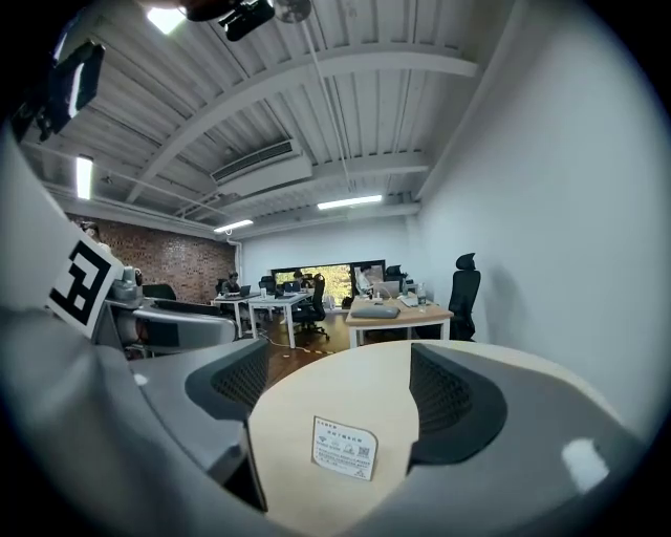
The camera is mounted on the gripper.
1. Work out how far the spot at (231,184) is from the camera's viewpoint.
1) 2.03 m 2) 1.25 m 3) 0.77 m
1
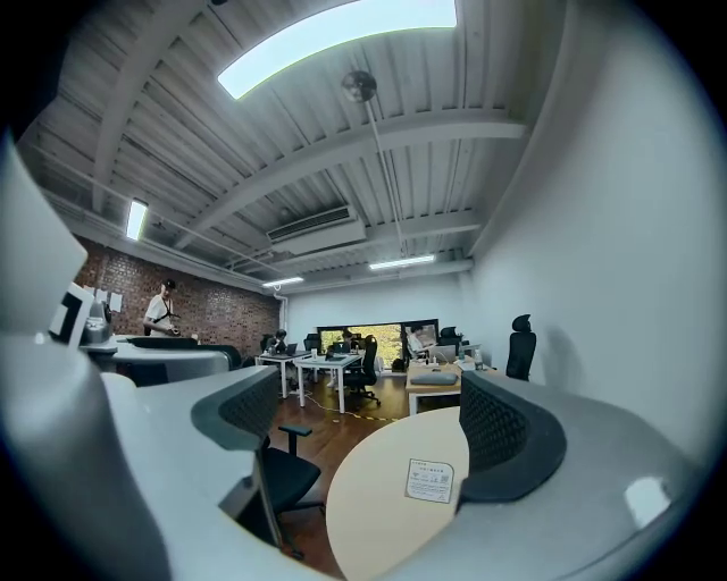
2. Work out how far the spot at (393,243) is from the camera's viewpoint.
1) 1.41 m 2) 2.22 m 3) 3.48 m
3
